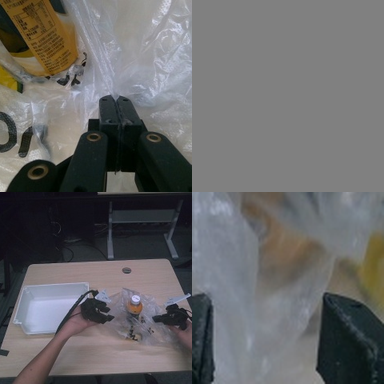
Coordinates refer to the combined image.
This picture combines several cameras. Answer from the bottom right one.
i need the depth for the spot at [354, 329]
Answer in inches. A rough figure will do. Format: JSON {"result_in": 3}
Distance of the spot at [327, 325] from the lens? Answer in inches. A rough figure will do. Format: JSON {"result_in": 4}
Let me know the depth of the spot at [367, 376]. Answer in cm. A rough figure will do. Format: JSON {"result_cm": 8}
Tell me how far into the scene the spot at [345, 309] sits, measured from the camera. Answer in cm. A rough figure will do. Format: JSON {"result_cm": 10}
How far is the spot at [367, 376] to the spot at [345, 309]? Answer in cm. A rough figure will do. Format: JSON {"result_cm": 2}
